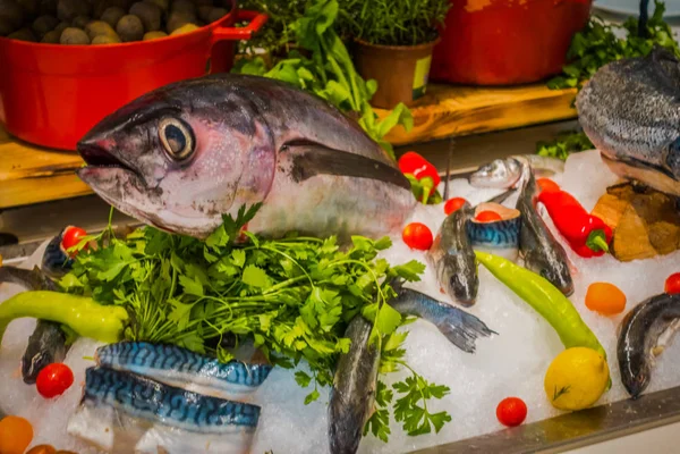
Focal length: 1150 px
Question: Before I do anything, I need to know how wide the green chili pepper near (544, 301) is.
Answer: 33 millimetres.

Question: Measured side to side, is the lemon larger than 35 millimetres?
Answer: Yes.

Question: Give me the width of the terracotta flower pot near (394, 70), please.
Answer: 107 millimetres.

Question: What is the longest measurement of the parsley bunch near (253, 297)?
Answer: 327 millimetres.

